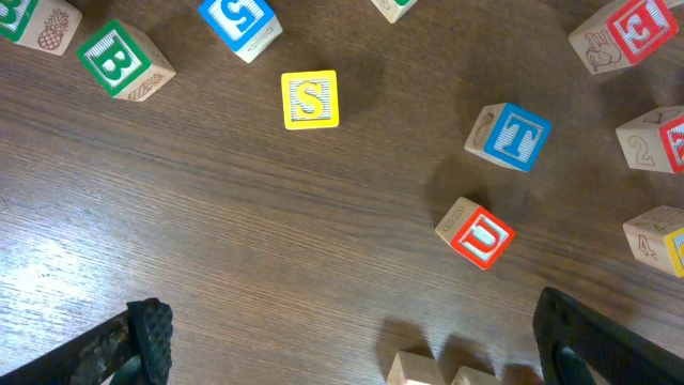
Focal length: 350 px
If things can only be pushed leftward in the camera's view, which of the block at (122, 58) or the cube at (509, 134) should be pushed to widen the gap between them?
the block
For the block at (122, 58) to switch to the other side of the gripper, must it move left or right in the camera's view?
right
